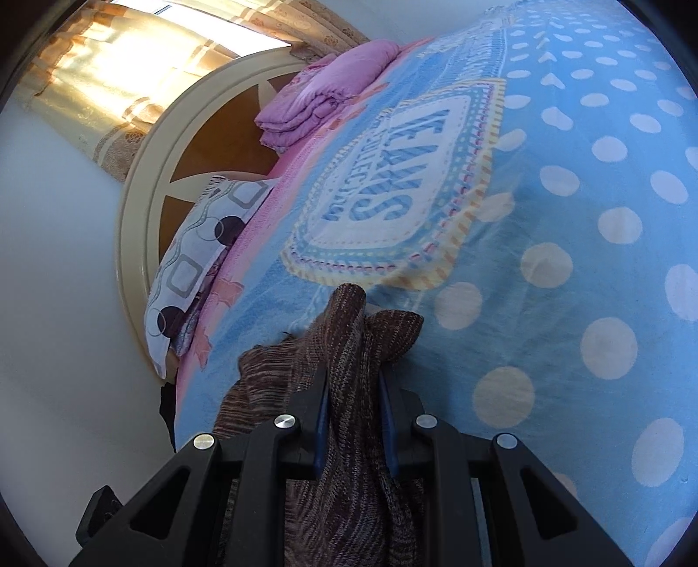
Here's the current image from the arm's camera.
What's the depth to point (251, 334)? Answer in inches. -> around 12.1 in
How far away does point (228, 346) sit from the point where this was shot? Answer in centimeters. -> around 34.3 cm
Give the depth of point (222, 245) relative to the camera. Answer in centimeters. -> around 61.1 cm
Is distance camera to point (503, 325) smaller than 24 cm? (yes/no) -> yes
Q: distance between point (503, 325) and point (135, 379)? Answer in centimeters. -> around 117.6 cm
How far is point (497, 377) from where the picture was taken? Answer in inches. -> around 4.3 in
